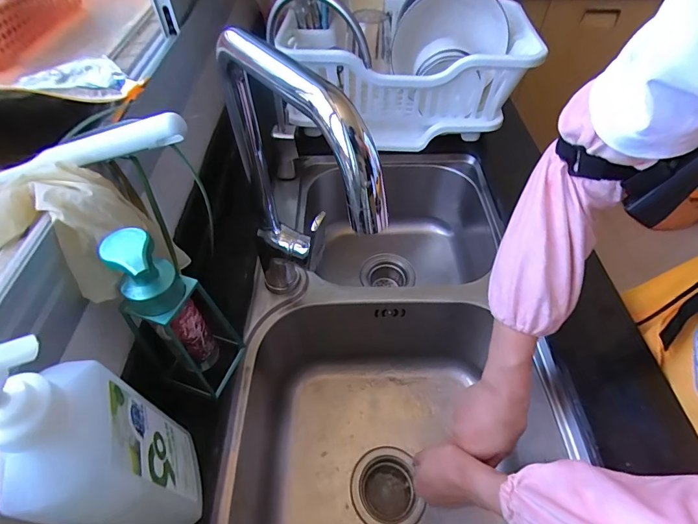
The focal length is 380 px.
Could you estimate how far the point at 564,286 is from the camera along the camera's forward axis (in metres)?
0.370

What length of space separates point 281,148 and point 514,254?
1.421 ft

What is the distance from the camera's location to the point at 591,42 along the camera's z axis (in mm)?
1606

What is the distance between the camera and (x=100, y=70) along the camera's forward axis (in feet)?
1.644

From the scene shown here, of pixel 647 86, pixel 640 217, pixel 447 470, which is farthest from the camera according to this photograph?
pixel 447 470

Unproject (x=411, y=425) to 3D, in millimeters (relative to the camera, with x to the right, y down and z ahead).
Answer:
(101, 263, 619)

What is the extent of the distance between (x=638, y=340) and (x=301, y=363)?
47.0cm

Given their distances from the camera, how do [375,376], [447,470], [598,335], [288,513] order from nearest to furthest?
[447,470]
[598,335]
[288,513]
[375,376]

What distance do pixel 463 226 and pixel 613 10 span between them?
148.0cm

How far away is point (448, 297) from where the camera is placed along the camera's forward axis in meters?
0.546

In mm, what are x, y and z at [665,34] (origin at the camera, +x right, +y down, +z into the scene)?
(207, -149, 251)

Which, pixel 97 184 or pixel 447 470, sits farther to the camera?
pixel 447 470

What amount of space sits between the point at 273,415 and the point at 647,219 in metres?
0.531

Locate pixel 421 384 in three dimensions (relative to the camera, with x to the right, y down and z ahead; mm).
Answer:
(123, 207, 647)

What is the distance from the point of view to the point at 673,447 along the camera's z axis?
1.383ft

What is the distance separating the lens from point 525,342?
39.7cm

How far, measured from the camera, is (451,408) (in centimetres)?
62.4

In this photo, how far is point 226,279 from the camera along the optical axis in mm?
573

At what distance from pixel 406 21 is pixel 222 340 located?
596mm

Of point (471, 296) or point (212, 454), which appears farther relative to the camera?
point (471, 296)

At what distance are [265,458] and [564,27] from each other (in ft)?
6.125

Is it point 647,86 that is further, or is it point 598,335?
point 598,335

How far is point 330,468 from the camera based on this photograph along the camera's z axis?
0.580 m
